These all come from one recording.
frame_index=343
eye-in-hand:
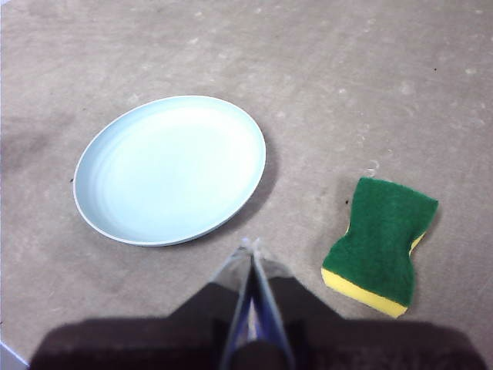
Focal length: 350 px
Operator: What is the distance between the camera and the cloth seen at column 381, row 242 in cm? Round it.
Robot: I'd estimate 27cm.
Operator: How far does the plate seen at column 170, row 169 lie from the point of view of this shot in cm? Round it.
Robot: I'd say 38cm.
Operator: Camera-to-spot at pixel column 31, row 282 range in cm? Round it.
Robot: Estimated at 32cm.
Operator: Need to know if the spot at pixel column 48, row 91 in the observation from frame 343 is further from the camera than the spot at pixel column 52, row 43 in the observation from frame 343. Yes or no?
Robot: No
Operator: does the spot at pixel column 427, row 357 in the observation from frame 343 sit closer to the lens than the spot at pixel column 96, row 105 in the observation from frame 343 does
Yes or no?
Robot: Yes
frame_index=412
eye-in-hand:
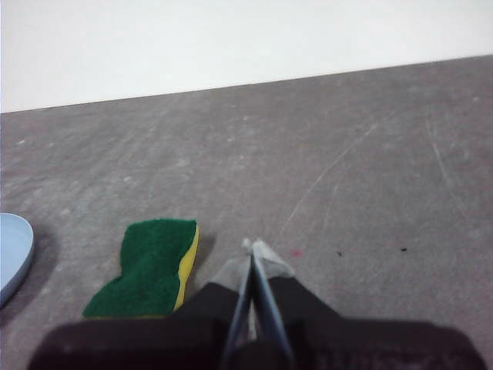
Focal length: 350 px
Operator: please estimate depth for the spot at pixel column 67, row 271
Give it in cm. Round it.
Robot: The spot at pixel column 67, row 271 sits about 33cm away.
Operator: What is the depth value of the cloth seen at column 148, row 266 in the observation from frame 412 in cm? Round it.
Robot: I'd estimate 27cm.
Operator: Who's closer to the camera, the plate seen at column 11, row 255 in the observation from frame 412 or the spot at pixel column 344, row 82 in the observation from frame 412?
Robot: That's the plate seen at column 11, row 255 in the observation from frame 412.
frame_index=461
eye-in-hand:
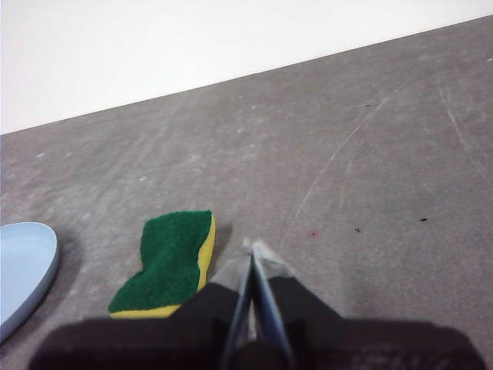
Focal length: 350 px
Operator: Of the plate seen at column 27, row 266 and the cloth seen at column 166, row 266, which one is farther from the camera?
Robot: I'd go with the plate.
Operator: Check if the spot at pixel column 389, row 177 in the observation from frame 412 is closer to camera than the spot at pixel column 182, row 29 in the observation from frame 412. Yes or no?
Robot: Yes
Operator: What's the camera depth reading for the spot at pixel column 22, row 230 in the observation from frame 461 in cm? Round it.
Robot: Around 40cm.
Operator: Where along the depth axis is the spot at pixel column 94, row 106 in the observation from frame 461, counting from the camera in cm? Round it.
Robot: 82cm from the camera.
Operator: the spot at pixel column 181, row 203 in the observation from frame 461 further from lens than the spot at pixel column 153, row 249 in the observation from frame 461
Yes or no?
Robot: Yes
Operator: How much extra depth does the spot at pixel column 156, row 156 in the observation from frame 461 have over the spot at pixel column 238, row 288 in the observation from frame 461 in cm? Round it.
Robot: That's about 43cm.
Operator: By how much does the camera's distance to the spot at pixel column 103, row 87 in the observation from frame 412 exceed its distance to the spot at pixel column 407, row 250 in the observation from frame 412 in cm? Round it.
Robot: About 49cm.
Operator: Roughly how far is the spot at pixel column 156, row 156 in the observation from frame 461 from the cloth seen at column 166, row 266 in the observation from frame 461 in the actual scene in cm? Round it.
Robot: ~29cm
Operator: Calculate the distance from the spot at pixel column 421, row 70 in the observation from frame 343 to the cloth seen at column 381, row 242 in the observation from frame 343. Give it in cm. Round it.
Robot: 28cm
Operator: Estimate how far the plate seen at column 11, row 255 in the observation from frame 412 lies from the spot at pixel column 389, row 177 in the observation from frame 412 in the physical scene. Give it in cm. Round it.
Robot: I get 40cm.
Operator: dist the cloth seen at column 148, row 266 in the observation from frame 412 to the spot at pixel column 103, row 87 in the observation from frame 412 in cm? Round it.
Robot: I get 64cm.
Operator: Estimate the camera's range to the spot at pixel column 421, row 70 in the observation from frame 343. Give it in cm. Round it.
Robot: 44cm from the camera.
